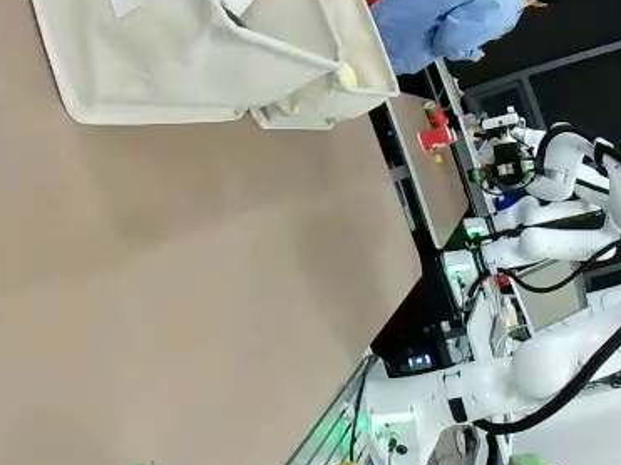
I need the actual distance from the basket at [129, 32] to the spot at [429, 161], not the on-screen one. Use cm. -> About 217.8 cm apart.
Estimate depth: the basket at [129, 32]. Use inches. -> It's about 15.2 in away.
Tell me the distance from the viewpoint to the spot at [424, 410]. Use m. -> Roughly 1.050 m.
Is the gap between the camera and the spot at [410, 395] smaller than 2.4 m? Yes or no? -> yes
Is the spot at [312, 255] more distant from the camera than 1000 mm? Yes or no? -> no
